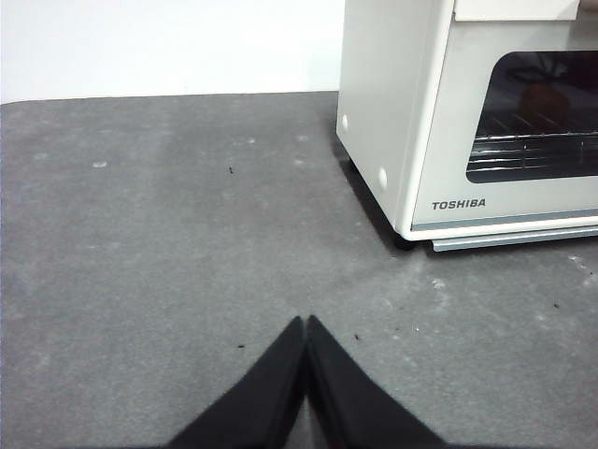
Can you see whether the bare table at column 168, row 234 or the spot at column 397, row 422 is farther from the camera? Format: JSON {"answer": "bare table at column 168, row 234"}
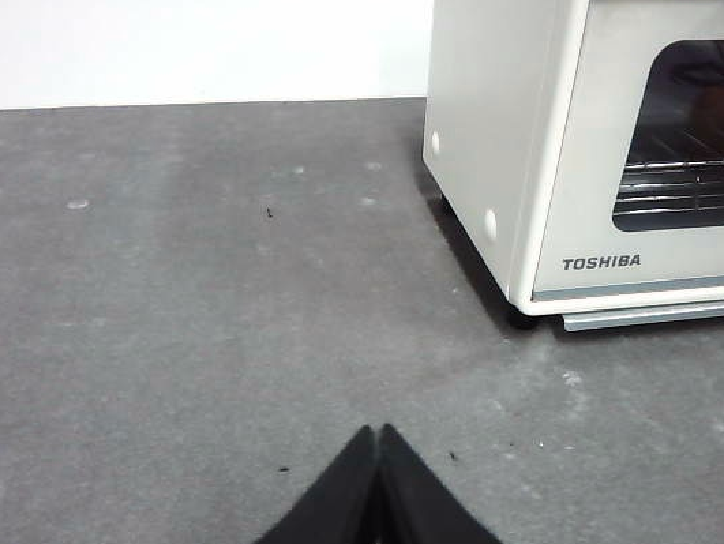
Can you see whether the oven at column 505, row 115 or the spot at column 19, row 107 is farther from the camera? Format: JSON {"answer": "spot at column 19, row 107"}
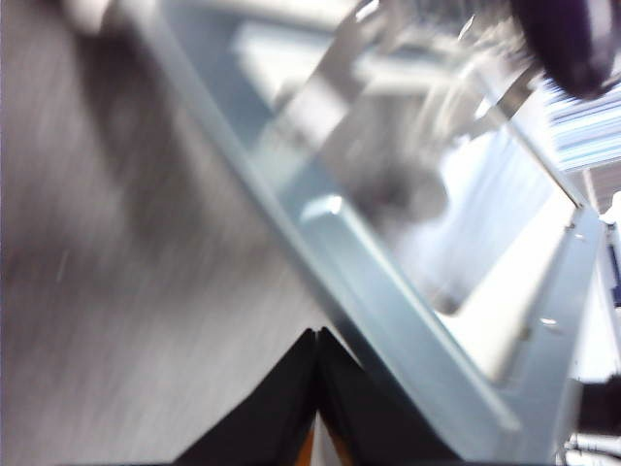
Can you see whether the spot at column 238, row 162 or the spot at column 245, row 380 is farther from the camera? Format: JSON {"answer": "spot at column 245, row 380"}
